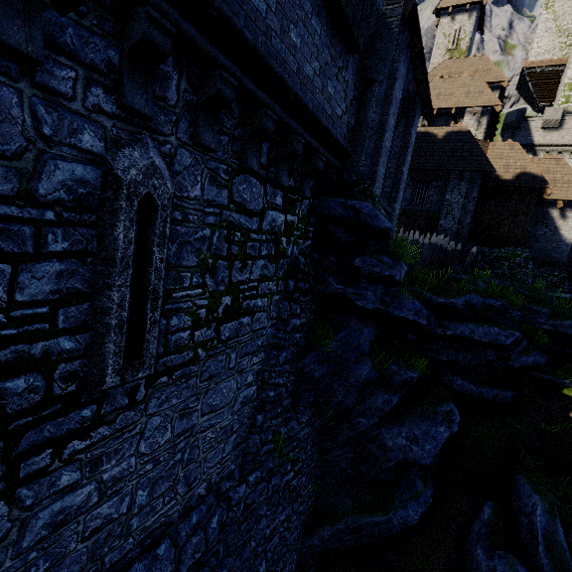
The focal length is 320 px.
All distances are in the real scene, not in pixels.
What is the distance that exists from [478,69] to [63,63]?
3351 centimetres

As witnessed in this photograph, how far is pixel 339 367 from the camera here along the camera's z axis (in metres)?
9.13

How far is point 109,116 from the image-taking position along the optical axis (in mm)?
3051

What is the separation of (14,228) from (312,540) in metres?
11.2

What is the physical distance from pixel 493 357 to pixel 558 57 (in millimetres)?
46769

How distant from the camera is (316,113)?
5647mm

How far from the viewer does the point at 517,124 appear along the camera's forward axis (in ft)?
113

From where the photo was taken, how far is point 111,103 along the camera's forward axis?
305cm

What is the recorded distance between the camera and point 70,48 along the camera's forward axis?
8.75 ft

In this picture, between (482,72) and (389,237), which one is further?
(482,72)

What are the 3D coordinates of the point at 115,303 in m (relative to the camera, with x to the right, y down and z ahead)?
(-1.82, 0.19, 3.33)

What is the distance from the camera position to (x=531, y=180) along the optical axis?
65.0 ft

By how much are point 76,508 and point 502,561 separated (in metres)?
10.5

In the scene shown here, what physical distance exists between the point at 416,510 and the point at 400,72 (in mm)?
13511

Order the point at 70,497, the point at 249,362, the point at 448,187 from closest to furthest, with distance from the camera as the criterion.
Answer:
the point at 70,497, the point at 249,362, the point at 448,187

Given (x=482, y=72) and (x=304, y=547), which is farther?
(x=482, y=72)

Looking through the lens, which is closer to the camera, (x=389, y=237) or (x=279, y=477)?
(x=279, y=477)

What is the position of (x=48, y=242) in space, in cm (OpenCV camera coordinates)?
(-213, -38, 279)

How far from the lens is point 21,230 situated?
2.60m

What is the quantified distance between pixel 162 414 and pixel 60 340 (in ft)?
6.56

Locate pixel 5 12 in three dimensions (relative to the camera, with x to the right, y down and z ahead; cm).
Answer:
(-195, -189, 220)

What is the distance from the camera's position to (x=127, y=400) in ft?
12.7

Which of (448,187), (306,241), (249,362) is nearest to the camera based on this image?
(249,362)
